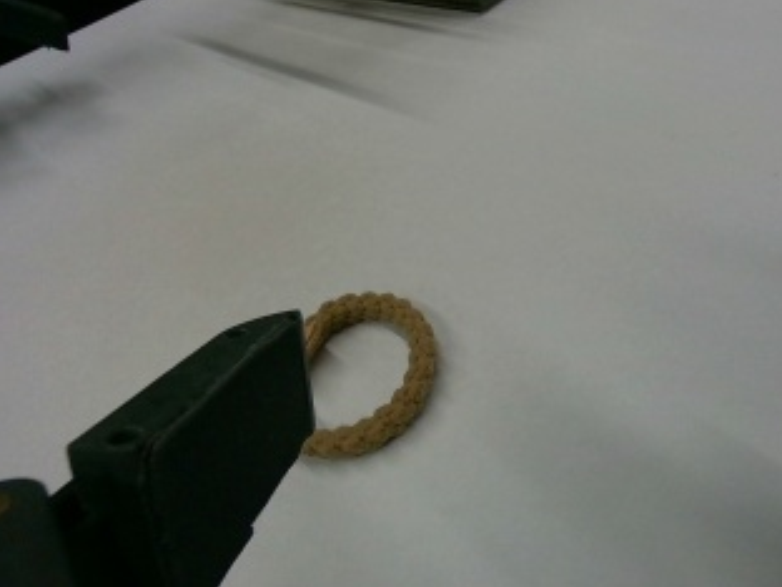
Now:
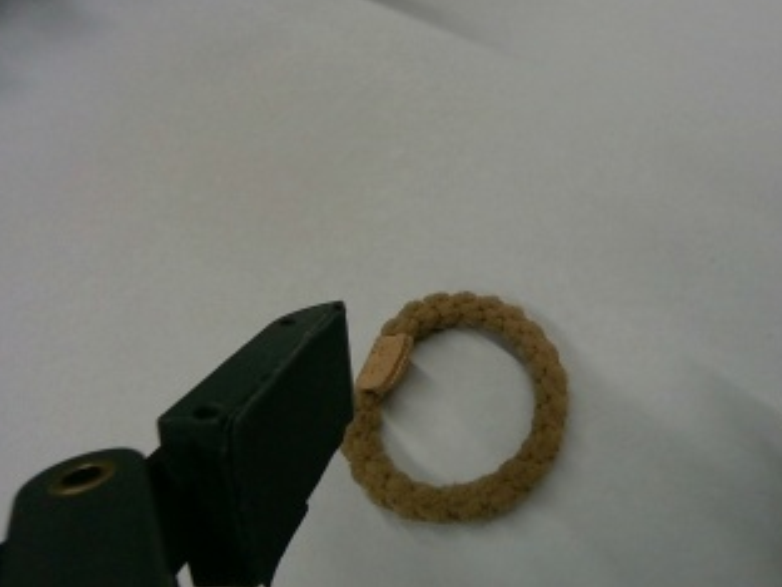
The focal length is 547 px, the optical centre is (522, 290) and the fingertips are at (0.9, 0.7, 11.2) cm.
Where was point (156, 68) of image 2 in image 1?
[155, 152]
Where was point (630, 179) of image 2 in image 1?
[511, 206]
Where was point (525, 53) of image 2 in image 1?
[443, 121]
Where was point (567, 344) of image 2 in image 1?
[444, 326]
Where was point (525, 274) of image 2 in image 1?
[421, 280]
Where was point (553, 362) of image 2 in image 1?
[426, 336]
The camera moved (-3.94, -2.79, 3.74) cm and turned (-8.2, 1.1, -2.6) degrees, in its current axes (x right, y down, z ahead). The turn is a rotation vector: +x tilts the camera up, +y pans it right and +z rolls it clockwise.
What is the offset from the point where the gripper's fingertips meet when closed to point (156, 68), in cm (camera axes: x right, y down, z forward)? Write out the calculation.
In image 1: (155, 152)
Lens distortion: small
With the camera's turn undone = (155, 152) rotated by (8.2, -1.1, 2.6) degrees = (129, 44)
Disparity in x = 129 − 156 = -27 px
Pixels from centre = 129 − 522 = -393 px
Depth = (focal length × move right − pixels from centre × move ahead) ÷ disparity = (547 × (-3.94) − (-393) × 3.74) ÷ (-27) = (-2155.18 − (-1469.82)) ÷ (-27) = -685.36 ÷ (-27) = 25.4 cm
Right of the camera ≈ -17.2 cm
Down from the camera ≈ -10.4 cm
From the fingertips = (right, down, depth) − fingertips = (-17.2, -10.4, 25.4) − (0.9, 0.7, 11.2) = (-18.1, -11.1, 14.2) cm
Between the fingers? no
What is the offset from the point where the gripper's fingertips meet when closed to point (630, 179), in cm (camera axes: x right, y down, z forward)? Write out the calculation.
In image 1: (511, 206)
Lens distortion: small
With the camera's turn undone = (511, 206) rotated by (8.2, -1.1, 2.6) degrees = (506, 123)
Disparity in x = 506 − 630 = -124 px
Pixels from centre = 506 − 522 = -16 px
Depth = (focal length × move right − pixels from centre × move ahead) ÷ disparity = (547 × (-3.94) − (-16) × 3.74) ÷ (-124) = (-2155.18 − (-59.84)) ÷ (-124) = -2095.34 ÷ (-124) = 16.9 cm
Right of the camera = (x − centre x) × depth ÷ focal length = (630 − 522) × 16.9 ÷ 547 = 3.3 cm
Down from the camera = (y − centre y) × depth ÷ focal length = (179 − 290) × 16.9 ÷ 547 = -3.4 cm
From the fingertips = (right, down, depth) − fingertips = (3.3, -3.4, 16.9) − (0.9, 0.7, 11.2) = (2.4, -4.1, 5.7) cm
Between the fingers? no
